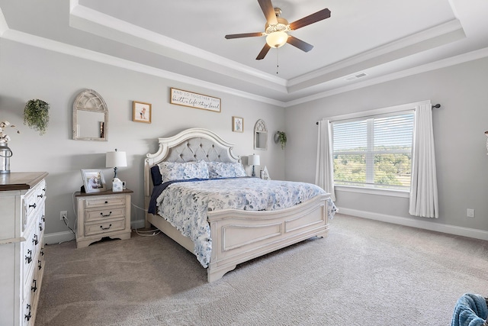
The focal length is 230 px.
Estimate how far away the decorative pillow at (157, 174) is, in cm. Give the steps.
Edge pixels: (153, 165), (158, 185)
Physical span ≈ 31.2 cm
Span in the image = sqrt((158 - 153)^2 + (185 - 165)^2) = 21 px
Depth = focal length * physical span / span in the image = 230 * 31.2 / 21 = 341.7 cm
